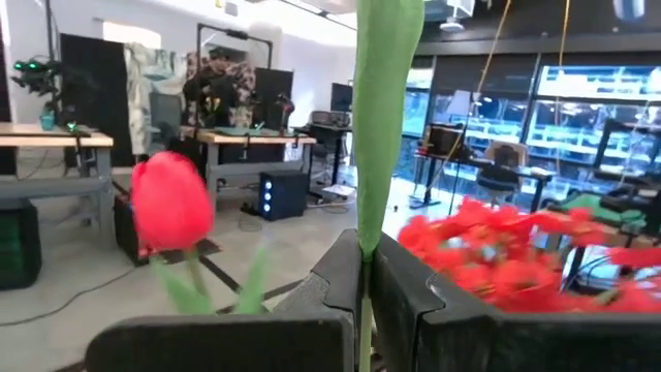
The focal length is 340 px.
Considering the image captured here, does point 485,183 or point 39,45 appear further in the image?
point 485,183

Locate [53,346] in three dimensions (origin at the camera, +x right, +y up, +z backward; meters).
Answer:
(-1.284, -0.719, -1.513)

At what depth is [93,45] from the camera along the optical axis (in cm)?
387.1

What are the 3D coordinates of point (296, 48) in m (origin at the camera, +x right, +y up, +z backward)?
(-0.488, 1.861, -4.394)

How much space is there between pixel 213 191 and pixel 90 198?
0.95 meters

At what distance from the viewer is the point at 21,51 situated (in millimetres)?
3046

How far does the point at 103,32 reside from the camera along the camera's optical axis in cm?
386.6

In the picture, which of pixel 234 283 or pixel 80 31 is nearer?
pixel 234 283

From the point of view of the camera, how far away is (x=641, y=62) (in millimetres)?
3451

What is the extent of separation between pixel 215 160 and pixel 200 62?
1.13 metres

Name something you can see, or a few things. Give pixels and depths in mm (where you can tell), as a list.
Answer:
- leaf (387,103)
- flower (169,202): 146 mm

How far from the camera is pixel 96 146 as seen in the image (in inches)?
85.61

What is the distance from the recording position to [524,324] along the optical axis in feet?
0.11

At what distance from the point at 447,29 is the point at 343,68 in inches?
61.44

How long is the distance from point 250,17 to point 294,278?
10.668 feet

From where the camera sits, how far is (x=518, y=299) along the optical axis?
19.9 centimetres

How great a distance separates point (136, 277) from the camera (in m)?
2.13

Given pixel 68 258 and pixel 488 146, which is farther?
pixel 488 146
